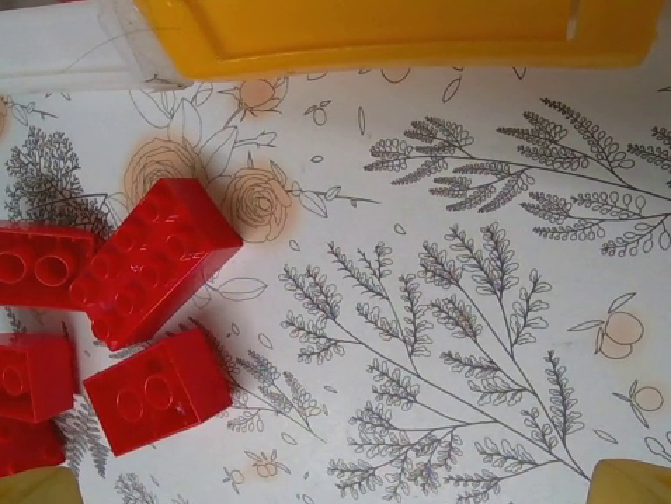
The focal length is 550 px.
[request] Which way should I push the long red lego located at (17, 263) to get it closer to the small red lego located at (170, 386): right or left, from the camera's view?
[1] left
[2] right
[reply] 2
[request] If you flipped this picture across its vertical axis, on which side of the small red lego located at (170, 386) would the long red lego located at (17, 263) be: left or right?
[1] right
[2] left
[reply] 1
[request] If the photo is revealed on screen with an upward wipe, which of the long red lego located at (17, 263) or the small red lego located at (170, 386) shows up first?
[1] the long red lego
[2] the small red lego
[reply] 2
